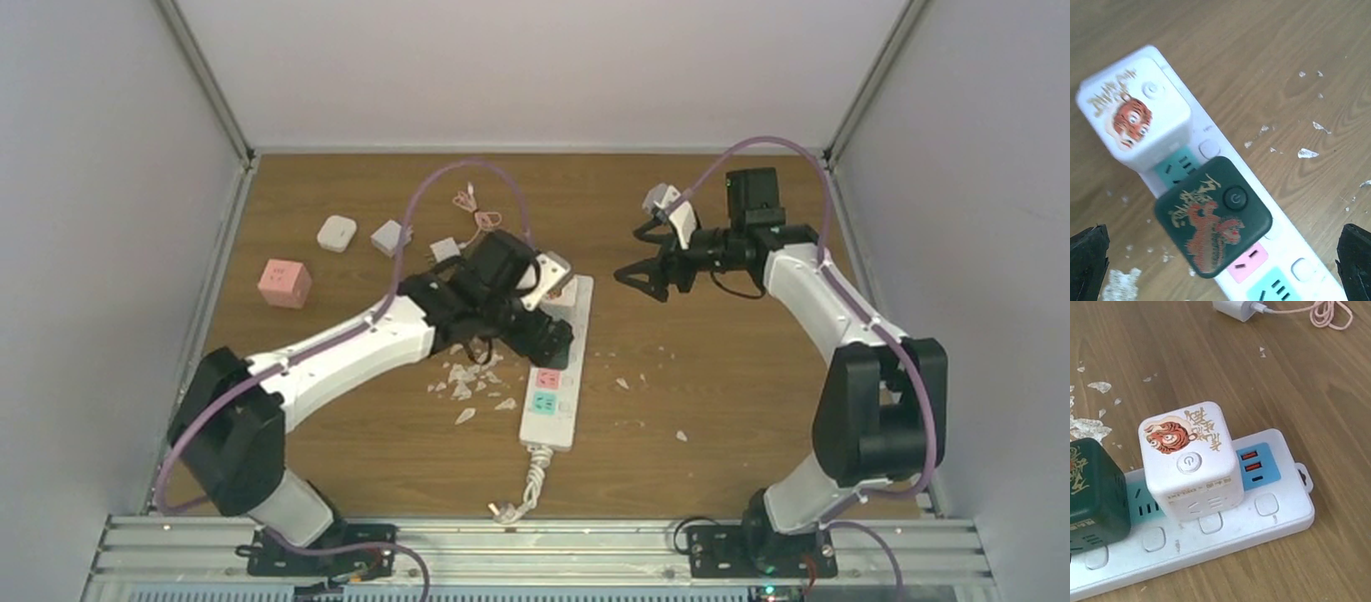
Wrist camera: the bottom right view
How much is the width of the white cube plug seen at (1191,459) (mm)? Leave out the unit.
56
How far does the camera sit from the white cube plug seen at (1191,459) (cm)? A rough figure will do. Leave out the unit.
21
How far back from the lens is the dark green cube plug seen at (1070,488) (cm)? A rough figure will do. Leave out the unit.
21
